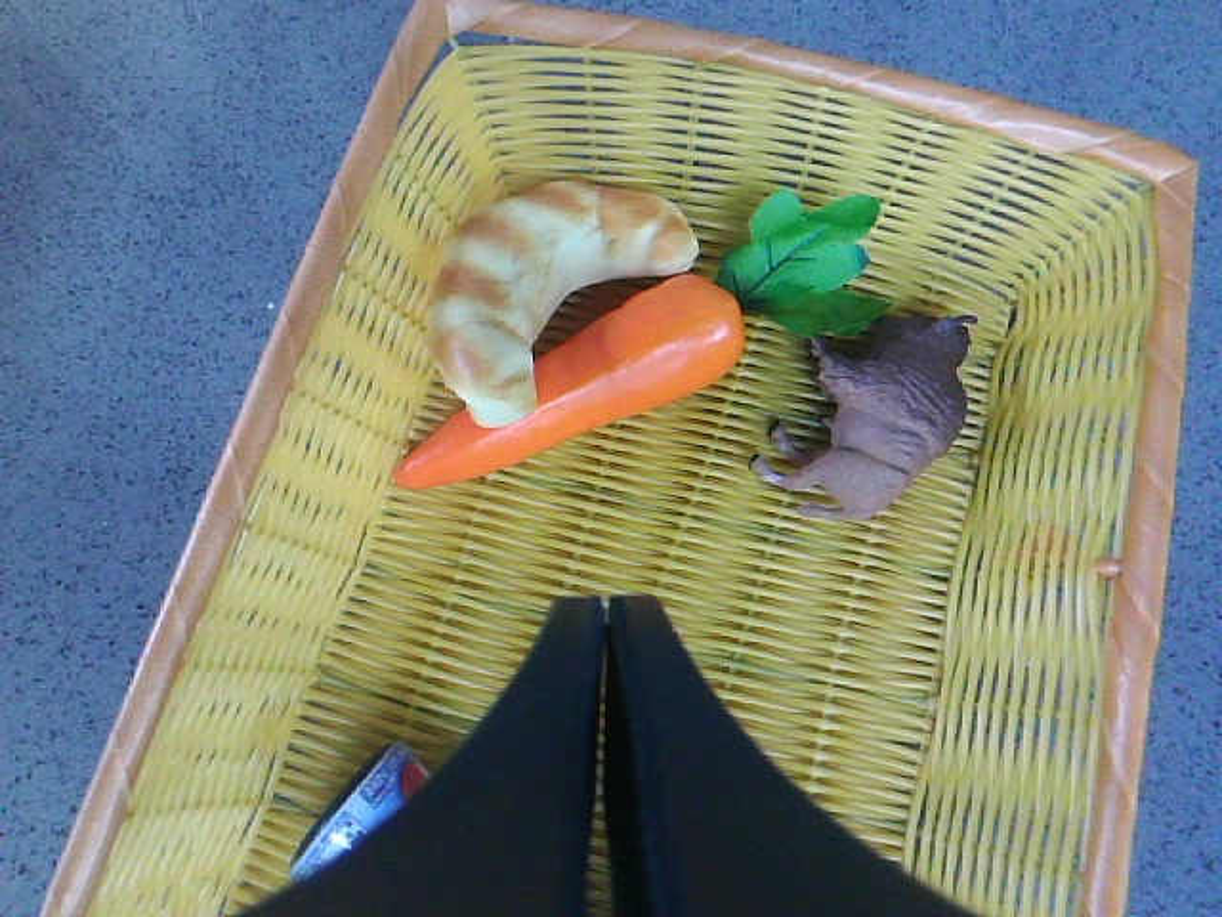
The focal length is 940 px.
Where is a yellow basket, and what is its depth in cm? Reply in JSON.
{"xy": [940, 660], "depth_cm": 34.3}
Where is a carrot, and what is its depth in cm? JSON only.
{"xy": [673, 339], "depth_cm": 33.4}
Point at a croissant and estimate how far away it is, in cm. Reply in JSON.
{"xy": [562, 237], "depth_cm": 34.0}
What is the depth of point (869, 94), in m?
0.338
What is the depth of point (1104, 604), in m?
0.298
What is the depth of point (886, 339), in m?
0.354
